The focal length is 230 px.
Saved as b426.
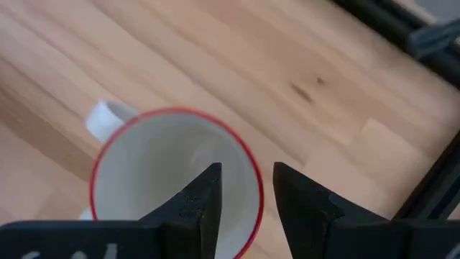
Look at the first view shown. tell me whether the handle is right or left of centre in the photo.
left
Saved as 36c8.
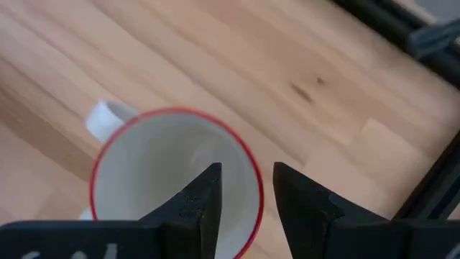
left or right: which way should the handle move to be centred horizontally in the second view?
right
